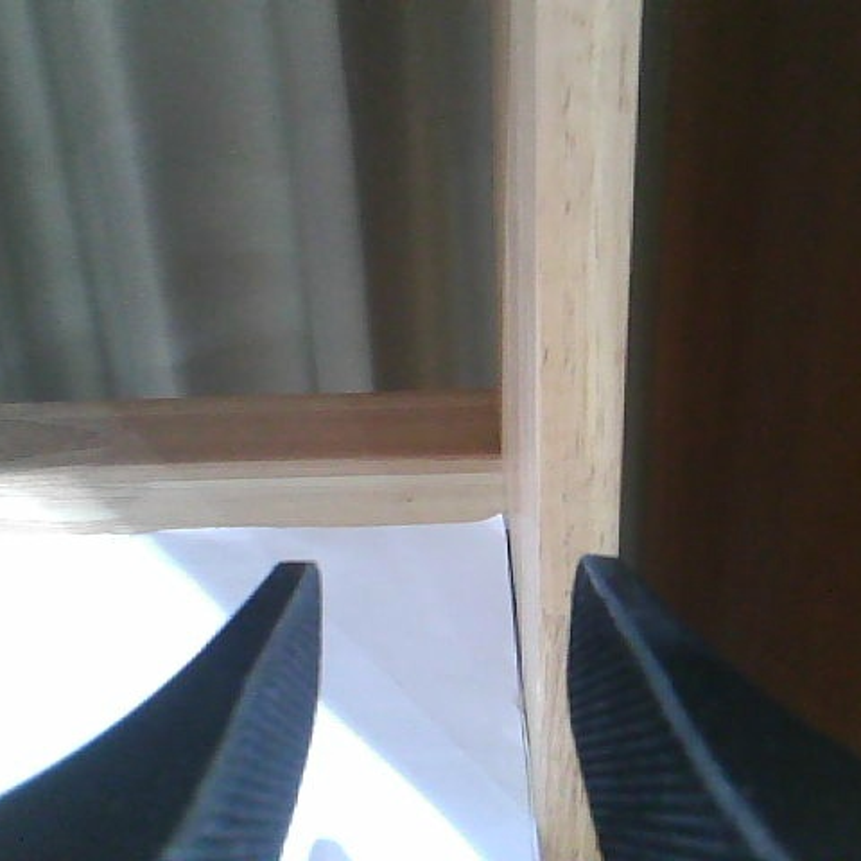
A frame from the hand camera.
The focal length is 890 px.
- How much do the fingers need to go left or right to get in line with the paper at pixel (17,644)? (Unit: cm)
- 14.6 centimeters left, roughly.
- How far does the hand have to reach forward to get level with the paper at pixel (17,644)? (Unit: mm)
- 158 millimeters in the pointing direction.
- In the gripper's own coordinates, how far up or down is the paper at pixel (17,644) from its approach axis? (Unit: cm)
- Shift 11.9 centimeters down.
